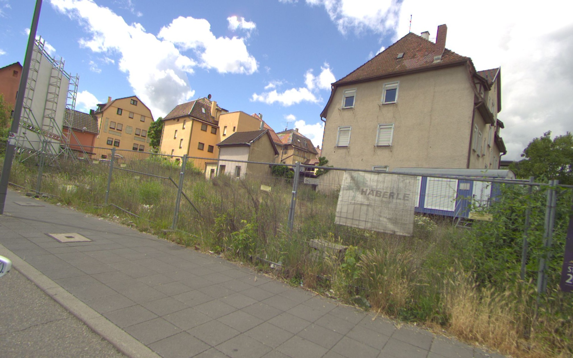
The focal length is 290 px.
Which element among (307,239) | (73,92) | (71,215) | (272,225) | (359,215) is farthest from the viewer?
(73,92)

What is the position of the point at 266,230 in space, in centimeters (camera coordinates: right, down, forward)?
(-49, 96, 670)

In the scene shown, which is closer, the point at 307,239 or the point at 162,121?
the point at 307,239

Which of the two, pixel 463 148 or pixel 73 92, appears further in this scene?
pixel 73 92

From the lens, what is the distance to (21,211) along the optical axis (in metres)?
7.78

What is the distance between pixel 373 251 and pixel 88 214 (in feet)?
26.4

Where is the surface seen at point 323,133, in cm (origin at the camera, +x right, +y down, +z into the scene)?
(298, -428, 2446)

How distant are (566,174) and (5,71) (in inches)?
2517

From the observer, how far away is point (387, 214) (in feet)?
14.8

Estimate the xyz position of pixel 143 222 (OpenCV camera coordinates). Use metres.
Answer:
(-3.63, 0.86, 7.44)

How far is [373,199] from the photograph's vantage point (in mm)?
4569

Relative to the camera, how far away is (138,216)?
874 centimetres

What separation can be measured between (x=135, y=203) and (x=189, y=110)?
1734 inches

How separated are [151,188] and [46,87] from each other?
13911mm

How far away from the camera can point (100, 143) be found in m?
57.5

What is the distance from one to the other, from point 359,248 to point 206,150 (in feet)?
151

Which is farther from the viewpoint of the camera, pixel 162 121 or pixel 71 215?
pixel 162 121

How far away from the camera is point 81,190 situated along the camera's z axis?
993 centimetres

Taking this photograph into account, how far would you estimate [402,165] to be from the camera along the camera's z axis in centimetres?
1978

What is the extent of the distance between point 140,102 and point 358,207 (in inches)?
2679

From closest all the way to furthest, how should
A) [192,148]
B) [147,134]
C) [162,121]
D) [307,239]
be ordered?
1. [307,239]
2. [192,148]
3. [162,121]
4. [147,134]

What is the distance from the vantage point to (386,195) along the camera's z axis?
14.9 feet

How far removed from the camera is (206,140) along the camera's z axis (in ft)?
162
